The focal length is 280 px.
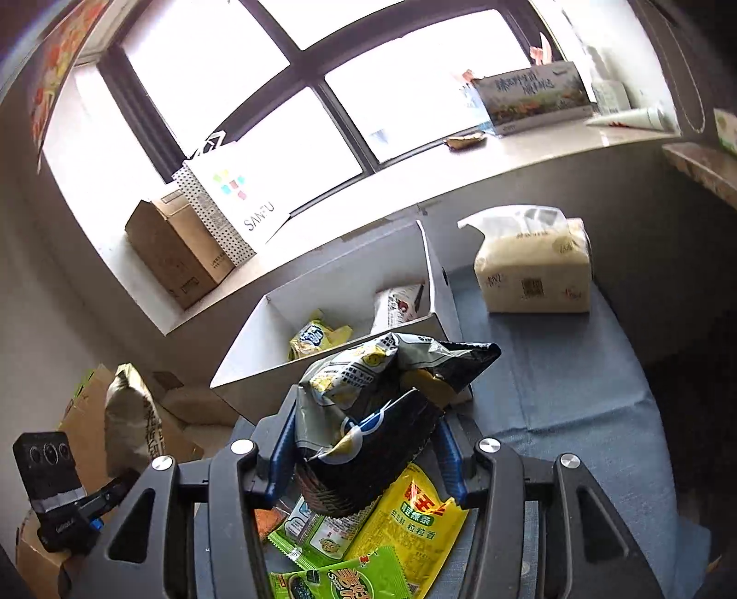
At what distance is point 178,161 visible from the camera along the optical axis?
0.944 meters

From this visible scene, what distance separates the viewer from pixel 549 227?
25.1cm

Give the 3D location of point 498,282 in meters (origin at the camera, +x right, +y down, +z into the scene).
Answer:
(0.152, -0.041, 0.292)

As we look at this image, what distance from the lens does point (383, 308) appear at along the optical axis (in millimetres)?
361

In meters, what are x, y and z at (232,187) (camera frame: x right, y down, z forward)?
(-0.447, -0.447, 0.820)

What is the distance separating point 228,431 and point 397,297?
2.854ft

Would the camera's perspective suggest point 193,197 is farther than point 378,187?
Yes

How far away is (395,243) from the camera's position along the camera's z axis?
38.5cm

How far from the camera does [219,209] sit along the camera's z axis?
75.8 centimetres

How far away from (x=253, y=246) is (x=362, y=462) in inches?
34.55

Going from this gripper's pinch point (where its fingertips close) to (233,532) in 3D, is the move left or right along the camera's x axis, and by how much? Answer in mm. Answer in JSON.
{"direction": "left", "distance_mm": 29}

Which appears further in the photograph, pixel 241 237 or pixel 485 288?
pixel 241 237

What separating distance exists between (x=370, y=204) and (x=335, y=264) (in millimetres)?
198

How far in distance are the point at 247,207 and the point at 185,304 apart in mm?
414

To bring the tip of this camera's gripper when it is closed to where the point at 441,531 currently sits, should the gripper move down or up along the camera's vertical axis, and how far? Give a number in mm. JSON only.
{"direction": "down", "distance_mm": 126}

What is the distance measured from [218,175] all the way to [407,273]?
771 mm

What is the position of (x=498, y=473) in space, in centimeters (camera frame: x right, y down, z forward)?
(3.7, 4.2, 6.2)

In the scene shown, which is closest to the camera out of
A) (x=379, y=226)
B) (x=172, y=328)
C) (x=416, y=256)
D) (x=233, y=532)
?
(x=233, y=532)

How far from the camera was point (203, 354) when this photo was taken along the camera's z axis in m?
0.827

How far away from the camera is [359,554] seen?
0.606 ft

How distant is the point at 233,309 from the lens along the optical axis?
0.643 metres

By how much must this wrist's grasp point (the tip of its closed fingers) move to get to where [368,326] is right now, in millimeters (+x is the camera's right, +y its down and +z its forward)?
(7, -24, 316)

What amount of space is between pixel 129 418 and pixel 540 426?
13.09 inches

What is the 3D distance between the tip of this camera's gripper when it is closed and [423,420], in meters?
0.041

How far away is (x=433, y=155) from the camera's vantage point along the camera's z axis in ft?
2.123

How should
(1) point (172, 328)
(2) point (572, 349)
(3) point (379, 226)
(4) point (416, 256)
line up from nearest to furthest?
(2) point (572, 349) → (4) point (416, 256) → (3) point (379, 226) → (1) point (172, 328)

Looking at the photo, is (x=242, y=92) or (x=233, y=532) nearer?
(x=233, y=532)
